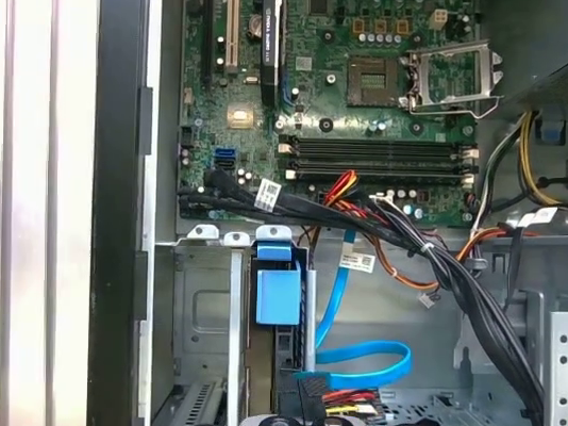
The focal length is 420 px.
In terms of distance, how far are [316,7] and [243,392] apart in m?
0.308

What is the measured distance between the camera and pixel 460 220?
353 mm

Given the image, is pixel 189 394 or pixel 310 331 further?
pixel 189 394

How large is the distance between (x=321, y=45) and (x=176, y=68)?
0.399 feet

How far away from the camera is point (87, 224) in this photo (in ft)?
1.176

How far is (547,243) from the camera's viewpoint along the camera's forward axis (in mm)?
253

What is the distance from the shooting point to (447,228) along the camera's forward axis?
0.357 m

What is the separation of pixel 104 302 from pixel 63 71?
27.1 centimetres

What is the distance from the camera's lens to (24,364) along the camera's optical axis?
1.139 feet

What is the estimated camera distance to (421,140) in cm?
35.6

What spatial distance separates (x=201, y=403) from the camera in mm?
290

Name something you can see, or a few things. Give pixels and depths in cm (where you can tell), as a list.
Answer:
- blue wire (362, 380)
- disk (277, 326): 20.7 cm

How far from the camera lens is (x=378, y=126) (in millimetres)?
353

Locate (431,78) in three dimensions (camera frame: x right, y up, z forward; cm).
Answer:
(12.2, 11.2, 35.9)

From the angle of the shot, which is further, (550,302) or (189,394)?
(189,394)

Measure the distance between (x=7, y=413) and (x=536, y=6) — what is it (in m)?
0.517

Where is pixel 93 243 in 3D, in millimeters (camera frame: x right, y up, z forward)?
(-85, -14, 185)

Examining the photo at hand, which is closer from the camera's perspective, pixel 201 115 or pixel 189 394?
pixel 189 394
